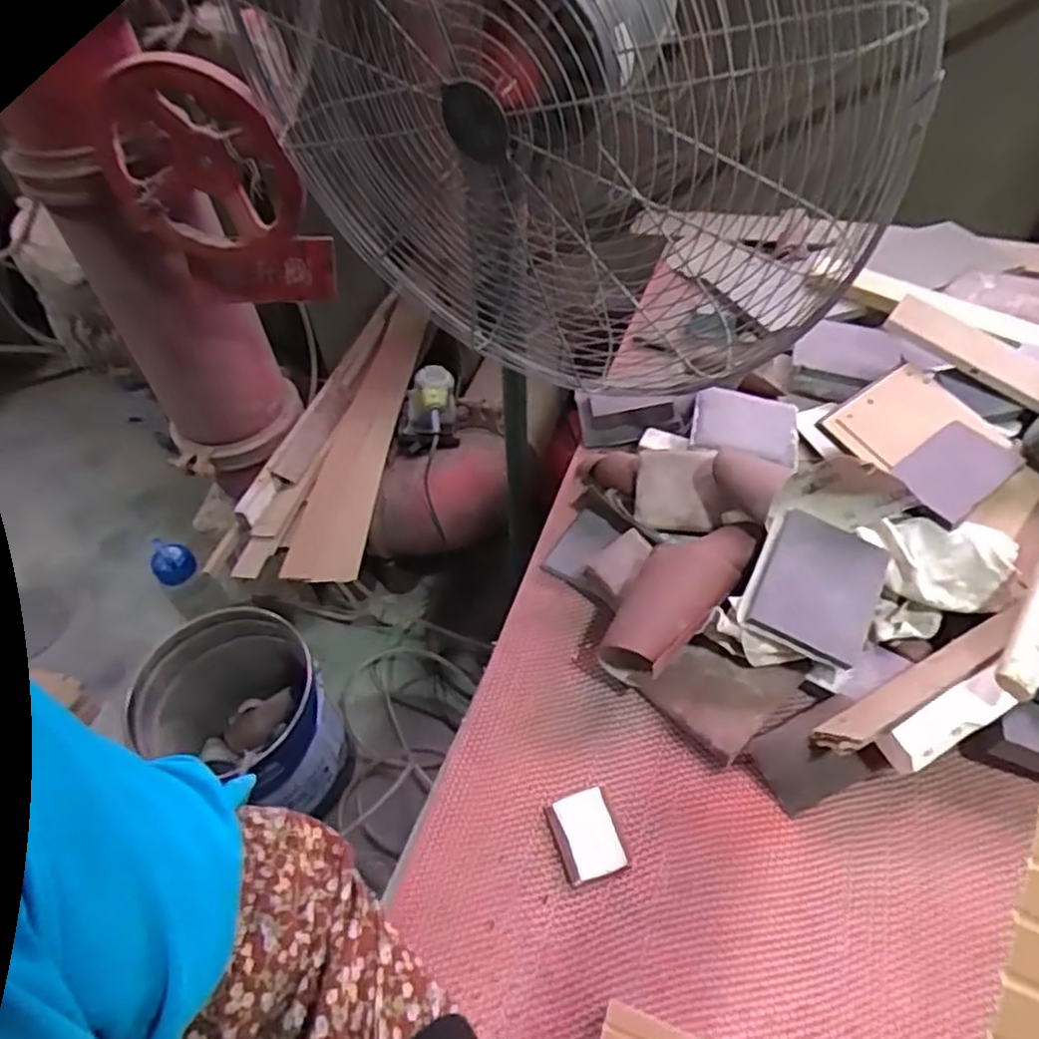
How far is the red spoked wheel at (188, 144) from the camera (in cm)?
87.1
